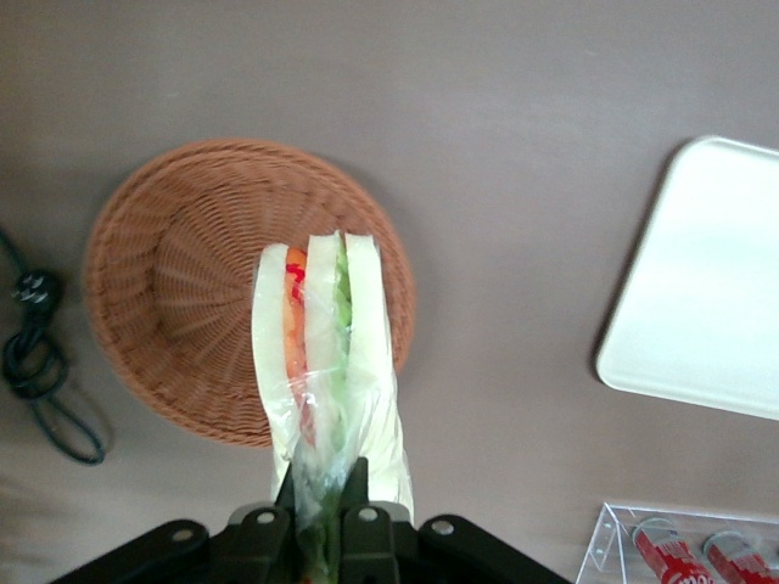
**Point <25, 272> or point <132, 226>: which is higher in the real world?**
point <132, 226>

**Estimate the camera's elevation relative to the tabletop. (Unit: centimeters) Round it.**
approx. 46 centimetres

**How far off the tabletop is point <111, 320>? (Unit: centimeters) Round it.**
approx. 5 centimetres

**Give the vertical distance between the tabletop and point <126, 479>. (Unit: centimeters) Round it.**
approx. 0 centimetres

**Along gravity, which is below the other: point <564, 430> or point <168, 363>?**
point <564, 430>

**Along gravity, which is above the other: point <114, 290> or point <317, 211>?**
point <114, 290>

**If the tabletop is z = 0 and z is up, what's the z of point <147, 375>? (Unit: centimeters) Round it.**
approx. 4 centimetres

